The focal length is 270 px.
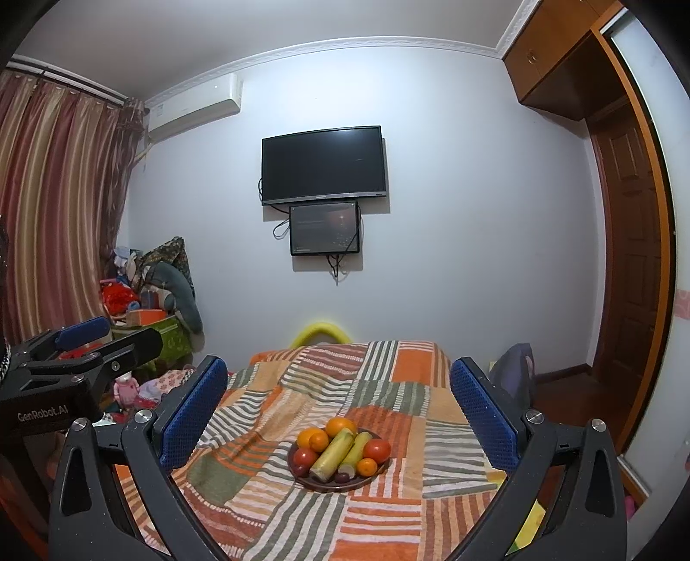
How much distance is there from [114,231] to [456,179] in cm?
250.7

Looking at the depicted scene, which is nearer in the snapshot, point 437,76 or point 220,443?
point 220,443

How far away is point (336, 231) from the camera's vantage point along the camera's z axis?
4.711 feet

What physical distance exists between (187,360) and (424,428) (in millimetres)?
1786

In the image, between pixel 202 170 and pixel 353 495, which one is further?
pixel 202 170

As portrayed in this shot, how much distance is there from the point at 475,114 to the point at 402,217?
90.6cm

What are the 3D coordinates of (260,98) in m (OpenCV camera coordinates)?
(-0.532, -1.298, 1.456)

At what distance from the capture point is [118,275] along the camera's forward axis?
152.8 centimetres

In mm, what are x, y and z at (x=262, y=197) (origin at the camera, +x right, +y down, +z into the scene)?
(-441, -525, 1472)

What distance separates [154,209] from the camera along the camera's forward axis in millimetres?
1661

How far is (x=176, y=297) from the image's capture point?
1547 millimetres

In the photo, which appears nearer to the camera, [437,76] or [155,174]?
[437,76]

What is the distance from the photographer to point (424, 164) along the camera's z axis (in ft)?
4.579

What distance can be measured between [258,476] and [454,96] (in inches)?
80.51

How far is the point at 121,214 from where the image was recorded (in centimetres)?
161.9

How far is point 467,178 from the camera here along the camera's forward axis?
4.491 ft

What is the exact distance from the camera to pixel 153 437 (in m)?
0.064
